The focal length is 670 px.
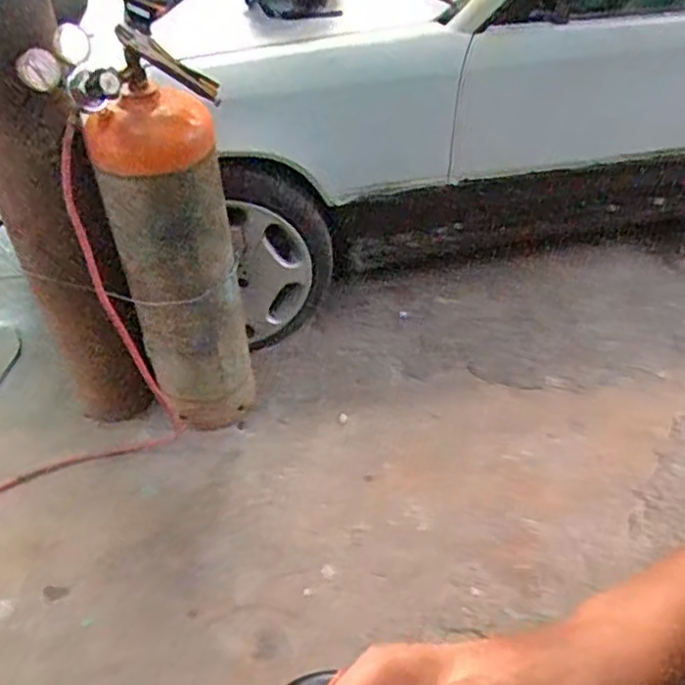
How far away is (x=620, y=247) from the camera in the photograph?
2320mm

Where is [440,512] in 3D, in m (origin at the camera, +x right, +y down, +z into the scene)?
(0.246, 0.425, 1.666)

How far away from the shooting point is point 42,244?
1468 mm

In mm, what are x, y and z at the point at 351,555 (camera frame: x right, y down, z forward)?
(22, 514, 1606)

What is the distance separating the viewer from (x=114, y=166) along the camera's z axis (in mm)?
1383

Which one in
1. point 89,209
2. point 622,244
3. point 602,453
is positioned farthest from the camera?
point 622,244

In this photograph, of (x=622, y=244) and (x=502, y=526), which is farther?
(x=622, y=244)

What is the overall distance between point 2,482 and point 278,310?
2.939ft

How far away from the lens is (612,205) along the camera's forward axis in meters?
2.132

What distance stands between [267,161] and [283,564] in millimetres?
990

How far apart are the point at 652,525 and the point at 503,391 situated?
1.727 feet

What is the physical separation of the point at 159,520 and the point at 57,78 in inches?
42.11

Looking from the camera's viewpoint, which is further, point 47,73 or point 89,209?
point 89,209

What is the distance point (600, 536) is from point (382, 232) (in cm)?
101.4

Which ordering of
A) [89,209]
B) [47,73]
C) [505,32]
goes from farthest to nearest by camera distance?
[505,32] > [89,209] > [47,73]

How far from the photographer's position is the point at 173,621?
150.9cm

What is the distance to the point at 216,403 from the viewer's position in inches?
72.78

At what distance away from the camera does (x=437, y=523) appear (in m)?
1.648

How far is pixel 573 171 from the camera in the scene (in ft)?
6.346

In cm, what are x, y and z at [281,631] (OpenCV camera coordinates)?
(-14.0, 66.0, 152.0)

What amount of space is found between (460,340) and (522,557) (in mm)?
718

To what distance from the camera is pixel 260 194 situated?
69.03 inches

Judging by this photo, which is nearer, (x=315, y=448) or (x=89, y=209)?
(x=89, y=209)
